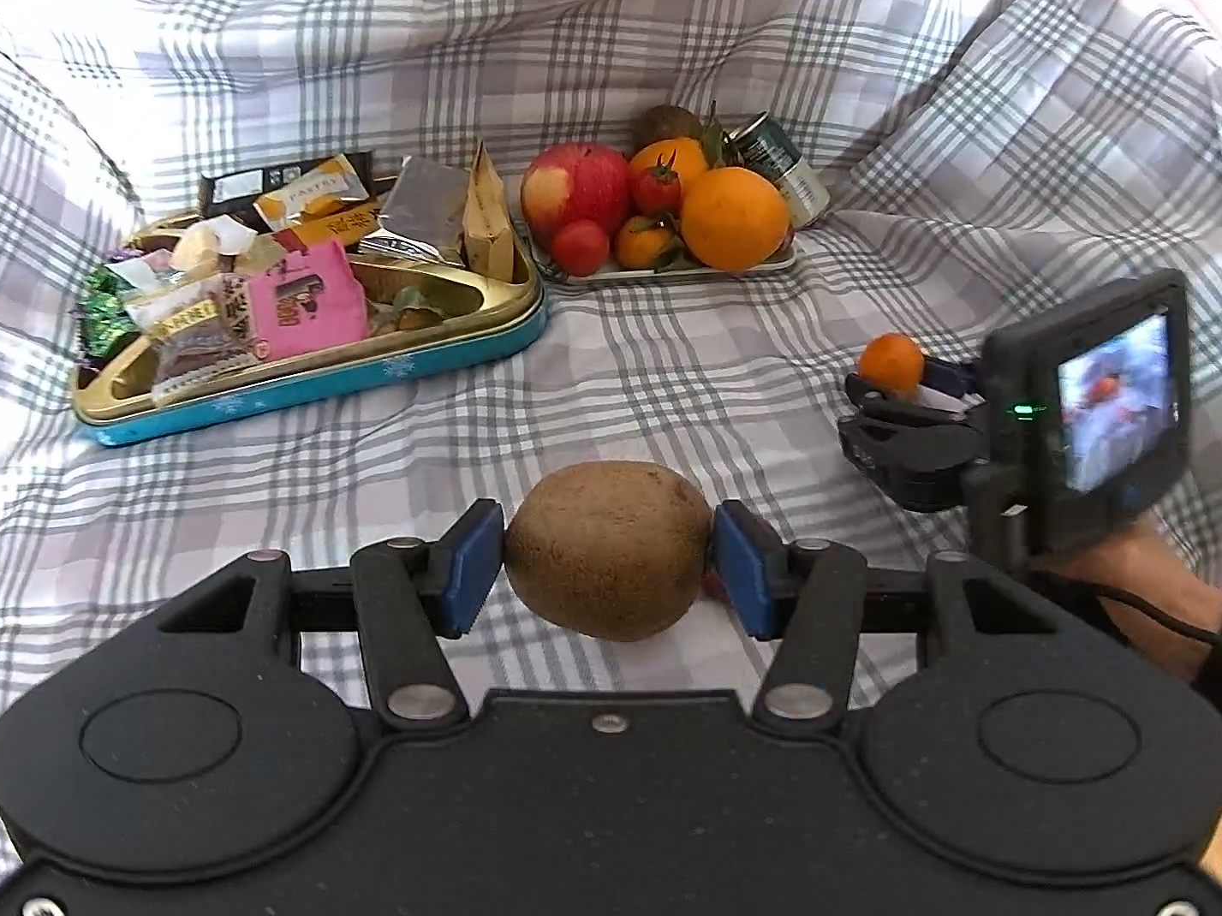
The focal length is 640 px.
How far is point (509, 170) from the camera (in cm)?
49.4
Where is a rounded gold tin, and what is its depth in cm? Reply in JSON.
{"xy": [316, 355], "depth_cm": 31.2}
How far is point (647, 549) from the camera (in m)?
0.13
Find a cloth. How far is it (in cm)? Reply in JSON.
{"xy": [650, 364], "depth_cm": 36.1}
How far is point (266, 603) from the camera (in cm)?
7.4
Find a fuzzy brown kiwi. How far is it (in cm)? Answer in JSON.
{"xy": [609, 550], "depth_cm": 13.0}
